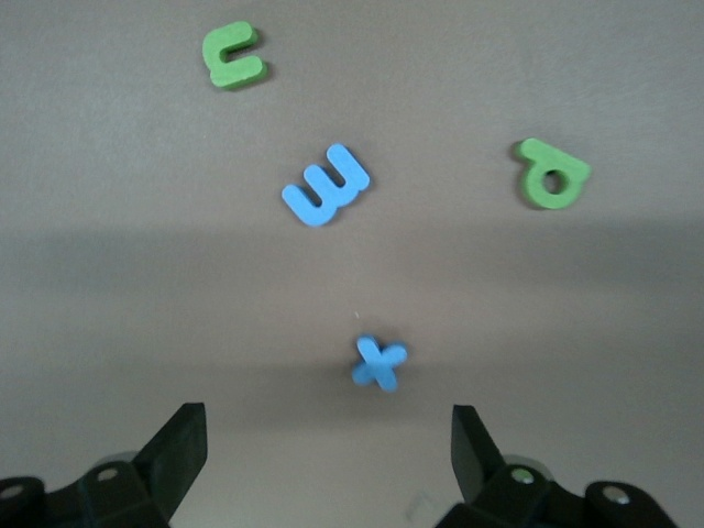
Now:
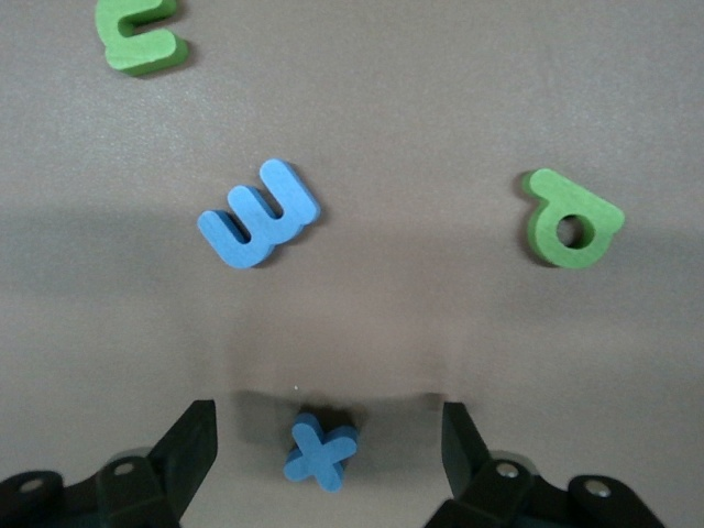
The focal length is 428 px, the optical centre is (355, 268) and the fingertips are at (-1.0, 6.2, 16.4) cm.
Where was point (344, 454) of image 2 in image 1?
[398, 360]
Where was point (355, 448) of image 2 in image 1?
[406, 356]
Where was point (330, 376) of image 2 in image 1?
[383, 304]
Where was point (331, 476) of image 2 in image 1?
[388, 377]
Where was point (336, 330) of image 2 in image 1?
[386, 269]
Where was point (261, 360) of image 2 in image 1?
[330, 296]
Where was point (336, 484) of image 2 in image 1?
[392, 382]
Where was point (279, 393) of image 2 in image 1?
[344, 320]
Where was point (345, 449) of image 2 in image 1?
[399, 356]
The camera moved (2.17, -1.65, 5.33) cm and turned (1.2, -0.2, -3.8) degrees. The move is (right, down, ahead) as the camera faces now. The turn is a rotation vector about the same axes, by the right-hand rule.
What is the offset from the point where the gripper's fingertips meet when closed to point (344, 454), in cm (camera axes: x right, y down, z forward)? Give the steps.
Same point in image 1: (398, 360)
Lens distortion: small
Corrected for the turn = (398, 360) rotated by (-1.2, 0.2, 3.8) degrees = (393, 372)
Disparity in y = 372 - 454 = -82 px
Pixels from centre = 372 - 268 = 104 px
Depth = (focal length * move down - pixels from centre * move ahead) / disparity = (428 * (-1.65) - 104 * 5.33) / (-82) = (-706.2 - 554.32) / (-82) = -1260.52 / (-82) = 15.4 cm
Right of the camera = (x - centre x) * depth / focal length = (344 - 355) * 15.4 / 428 = -0.4 cm
Down from the camera = (y - centre y) * depth / focal length = (454 - 268) * 15.4 / 428 = 6.7 cm
From the fingertips = (right, down, depth) - fingertips = (-0.4, 6.7, 15.4) - (-1.0, 6.2, 16.4) = (0.6, 0.5, -1.0) cm
Would the fingertips close on that exact spot? yes
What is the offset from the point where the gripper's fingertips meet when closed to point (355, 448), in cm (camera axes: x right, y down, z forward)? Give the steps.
Same point in image 1: (406, 356)
Lens distortion: small
Corrected for the turn = (406, 356) rotated by (-1.2, 0.2, 3.8) degrees = (401, 369)
Disparity in y = 369 - 448 = -79 px
Pixels from centre = 369 - 268 = 101 px
Depth = (focal length * move down - pixels from centre * move ahead) / disparity = (428 * (-1.65) - 101 * 5.33) / (-79) = (-706.2 - 538.33) / (-79) = -1244.53 / (-79) = 15.8 cm
Right of the camera = (x - centre x) * depth / focal length = (355 - 355) * 15.8 / 428 = 0.0 cm
Down from the camera = (y - centre y) * depth / focal length = (448 - 268) * 15.8 / 428 = 6.6 cm
From the fingertips = (right, down, depth) - fingertips = (0.0, 6.6, 15.8) - (-1.0, 6.2, 16.4) = (1.0, 0.4, -0.6) cm
Would the fingertips close on that exact spot? yes
